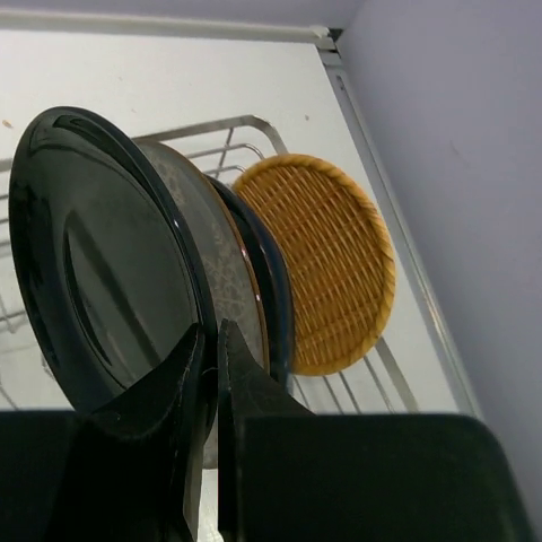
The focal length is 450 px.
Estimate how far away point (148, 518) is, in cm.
5.4
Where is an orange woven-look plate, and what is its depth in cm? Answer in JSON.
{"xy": [326, 226], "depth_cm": 33.9}
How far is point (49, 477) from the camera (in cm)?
3.2
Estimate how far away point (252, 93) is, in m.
0.546
